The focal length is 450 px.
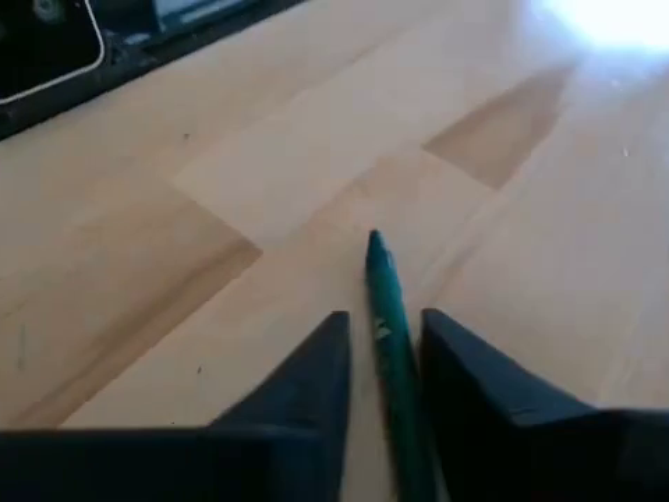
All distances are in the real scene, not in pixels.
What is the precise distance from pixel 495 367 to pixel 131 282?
87 millimetres

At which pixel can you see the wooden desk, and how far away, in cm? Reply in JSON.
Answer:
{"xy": [163, 222], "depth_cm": 12.2}

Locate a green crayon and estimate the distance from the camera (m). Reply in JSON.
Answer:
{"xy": [389, 347], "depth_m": 0.098}

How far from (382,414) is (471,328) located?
0.032 metres

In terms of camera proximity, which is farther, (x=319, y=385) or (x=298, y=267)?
(x=298, y=267)

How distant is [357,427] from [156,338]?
0.050 meters

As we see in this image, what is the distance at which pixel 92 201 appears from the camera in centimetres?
12.4

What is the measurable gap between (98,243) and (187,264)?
2.4 centimetres

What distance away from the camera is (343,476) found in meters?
0.089

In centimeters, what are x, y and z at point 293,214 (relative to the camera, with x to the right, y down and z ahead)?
(-1.2, -1.0, 12.8)

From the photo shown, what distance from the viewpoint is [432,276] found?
0.118 meters

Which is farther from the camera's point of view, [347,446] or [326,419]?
[347,446]

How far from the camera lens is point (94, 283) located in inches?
4.36

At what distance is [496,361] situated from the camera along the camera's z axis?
0.243 feet

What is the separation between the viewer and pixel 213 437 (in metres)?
0.035

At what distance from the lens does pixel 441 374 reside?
8.2 cm

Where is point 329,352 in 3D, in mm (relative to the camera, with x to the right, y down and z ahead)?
(-1, 18, 80)

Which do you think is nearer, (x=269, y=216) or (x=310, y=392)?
(x=310, y=392)

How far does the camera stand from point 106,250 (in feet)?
0.381
